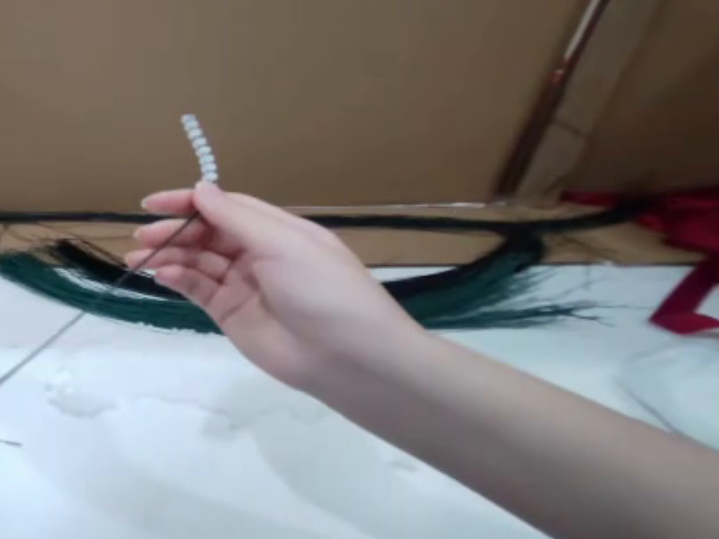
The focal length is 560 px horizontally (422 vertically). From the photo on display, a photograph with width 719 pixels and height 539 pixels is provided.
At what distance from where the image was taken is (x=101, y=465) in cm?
31.9

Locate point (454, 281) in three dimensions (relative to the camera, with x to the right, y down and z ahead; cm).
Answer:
(6.9, 1.3, 59.7)

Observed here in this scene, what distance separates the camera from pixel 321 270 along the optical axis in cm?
23.1

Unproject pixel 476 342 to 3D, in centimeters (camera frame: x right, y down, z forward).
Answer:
(7.8, 7.5, 55.2)

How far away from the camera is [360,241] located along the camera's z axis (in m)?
0.675

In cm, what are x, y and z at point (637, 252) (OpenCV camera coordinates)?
(21.6, -2.0, 73.2)

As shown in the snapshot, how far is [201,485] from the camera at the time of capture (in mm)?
330

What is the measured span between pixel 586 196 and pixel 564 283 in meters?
0.240

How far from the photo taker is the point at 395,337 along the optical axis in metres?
0.225

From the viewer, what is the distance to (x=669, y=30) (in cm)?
72.3

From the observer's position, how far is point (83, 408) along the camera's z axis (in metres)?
0.357

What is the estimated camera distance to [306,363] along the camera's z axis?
0.227 metres

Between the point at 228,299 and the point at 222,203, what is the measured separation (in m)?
0.057

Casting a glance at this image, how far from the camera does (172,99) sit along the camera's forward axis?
71.8cm
